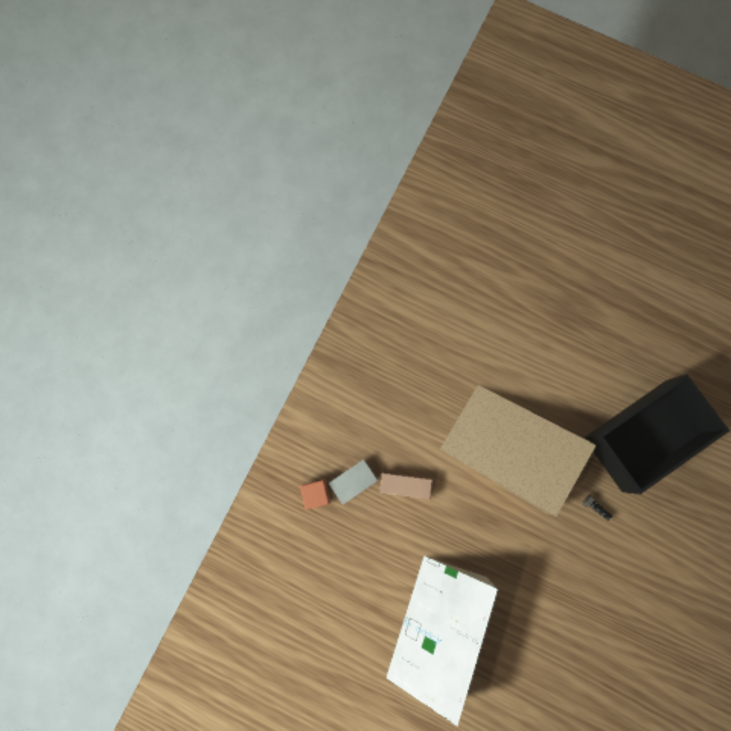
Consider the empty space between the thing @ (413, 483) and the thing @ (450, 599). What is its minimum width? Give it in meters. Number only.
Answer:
0.073
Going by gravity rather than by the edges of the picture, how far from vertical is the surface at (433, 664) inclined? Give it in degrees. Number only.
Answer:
46
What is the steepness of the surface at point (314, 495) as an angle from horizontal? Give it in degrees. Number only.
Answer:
0
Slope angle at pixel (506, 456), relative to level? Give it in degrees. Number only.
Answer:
20
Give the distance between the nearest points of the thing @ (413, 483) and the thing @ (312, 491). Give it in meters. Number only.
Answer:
0.065
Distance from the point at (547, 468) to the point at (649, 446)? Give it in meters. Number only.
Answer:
0.153
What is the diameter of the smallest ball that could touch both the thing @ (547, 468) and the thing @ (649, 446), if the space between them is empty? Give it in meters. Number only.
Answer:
0.008
